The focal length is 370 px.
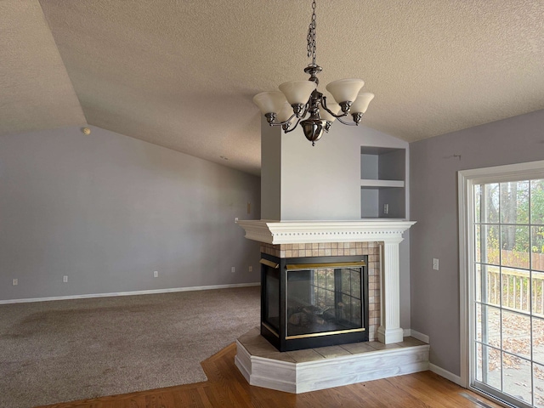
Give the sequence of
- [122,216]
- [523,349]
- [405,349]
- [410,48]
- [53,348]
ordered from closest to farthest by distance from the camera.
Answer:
[410,48]
[523,349]
[405,349]
[53,348]
[122,216]

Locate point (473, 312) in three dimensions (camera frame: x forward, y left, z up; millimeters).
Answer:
(3234, -1743, -940)

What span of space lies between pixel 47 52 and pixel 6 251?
4.20 m

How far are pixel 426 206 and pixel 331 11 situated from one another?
92.7 inches

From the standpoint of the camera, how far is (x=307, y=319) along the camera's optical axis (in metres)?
3.55

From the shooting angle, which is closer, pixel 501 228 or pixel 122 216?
pixel 501 228

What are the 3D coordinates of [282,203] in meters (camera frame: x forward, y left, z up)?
(3.52, -0.10, 0.00)

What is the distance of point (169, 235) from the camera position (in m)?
7.21

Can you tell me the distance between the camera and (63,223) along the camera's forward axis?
6633mm

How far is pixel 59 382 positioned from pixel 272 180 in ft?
8.77

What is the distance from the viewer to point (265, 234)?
3.43m

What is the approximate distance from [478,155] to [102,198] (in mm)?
6115

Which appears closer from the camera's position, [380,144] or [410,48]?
[410,48]

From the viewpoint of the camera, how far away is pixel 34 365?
145 inches

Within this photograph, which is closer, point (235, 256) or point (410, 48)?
point (410, 48)

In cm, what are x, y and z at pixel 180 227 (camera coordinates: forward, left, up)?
(729, 179, -46)

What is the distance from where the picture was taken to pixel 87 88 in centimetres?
463

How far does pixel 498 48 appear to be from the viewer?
2.09 m

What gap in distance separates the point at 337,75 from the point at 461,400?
9.10ft

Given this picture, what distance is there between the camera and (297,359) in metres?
3.21

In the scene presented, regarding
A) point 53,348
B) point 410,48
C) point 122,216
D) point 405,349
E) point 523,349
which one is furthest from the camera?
point 122,216

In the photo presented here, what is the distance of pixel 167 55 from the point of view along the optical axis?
3020 mm

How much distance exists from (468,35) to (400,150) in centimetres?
206
